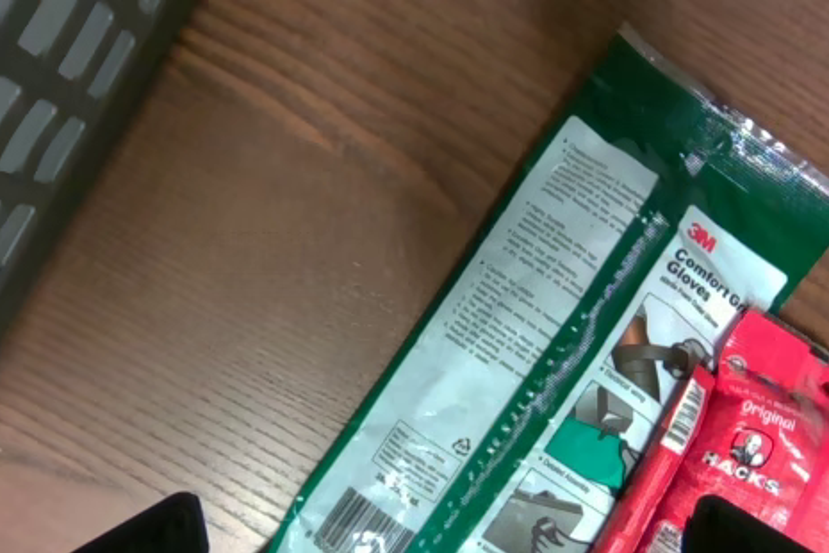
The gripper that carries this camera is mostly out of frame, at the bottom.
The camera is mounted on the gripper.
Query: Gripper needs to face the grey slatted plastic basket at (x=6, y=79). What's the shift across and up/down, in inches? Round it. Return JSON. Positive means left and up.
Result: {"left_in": 5, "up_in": 2}
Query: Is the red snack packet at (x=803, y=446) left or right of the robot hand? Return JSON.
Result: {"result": "right"}
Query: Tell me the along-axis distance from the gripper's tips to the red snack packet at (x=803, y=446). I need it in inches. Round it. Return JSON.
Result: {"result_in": 5}
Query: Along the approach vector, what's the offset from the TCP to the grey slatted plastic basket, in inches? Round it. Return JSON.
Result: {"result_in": 4}
